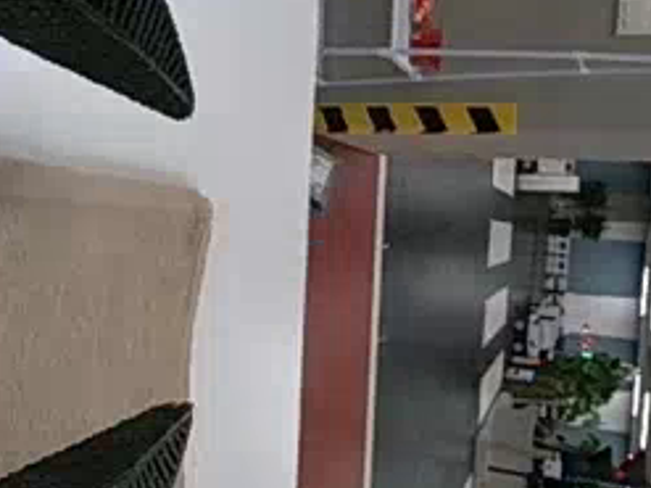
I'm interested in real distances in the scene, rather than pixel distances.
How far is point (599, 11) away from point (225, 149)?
1.74 metres

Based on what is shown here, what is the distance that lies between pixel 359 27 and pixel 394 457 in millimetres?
2658

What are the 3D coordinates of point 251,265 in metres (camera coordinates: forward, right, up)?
(0.460, -0.055, -0.017)

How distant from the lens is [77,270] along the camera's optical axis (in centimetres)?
29.5

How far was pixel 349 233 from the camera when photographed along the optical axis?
273.7cm

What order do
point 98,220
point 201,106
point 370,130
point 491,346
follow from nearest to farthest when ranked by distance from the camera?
point 98,220 < point 201,106 < point 370,130 < point 491,346

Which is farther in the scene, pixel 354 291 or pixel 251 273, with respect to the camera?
pixel 354 291

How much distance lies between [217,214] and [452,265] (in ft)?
14.79

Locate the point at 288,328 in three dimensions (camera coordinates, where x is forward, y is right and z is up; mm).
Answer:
(514, -31, -74)

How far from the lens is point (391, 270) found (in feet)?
11.06

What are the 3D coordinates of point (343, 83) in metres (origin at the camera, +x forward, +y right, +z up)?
(2.073, 0.073, 0.575)

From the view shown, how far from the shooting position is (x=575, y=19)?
5.761 feet

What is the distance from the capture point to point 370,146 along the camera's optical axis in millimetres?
2593

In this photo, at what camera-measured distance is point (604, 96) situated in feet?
5.62

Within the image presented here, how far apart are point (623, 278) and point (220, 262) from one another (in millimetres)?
13794

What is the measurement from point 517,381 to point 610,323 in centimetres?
561.7

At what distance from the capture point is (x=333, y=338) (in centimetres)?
264.7

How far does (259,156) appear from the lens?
46.0cm

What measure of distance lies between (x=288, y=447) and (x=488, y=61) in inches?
64.79

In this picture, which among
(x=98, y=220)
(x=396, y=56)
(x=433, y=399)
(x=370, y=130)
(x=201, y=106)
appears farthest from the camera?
(x=433, y=399)

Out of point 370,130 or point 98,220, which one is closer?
point 98,220

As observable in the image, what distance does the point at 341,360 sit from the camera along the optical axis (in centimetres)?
274.9

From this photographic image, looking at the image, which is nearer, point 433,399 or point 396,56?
point 396,56
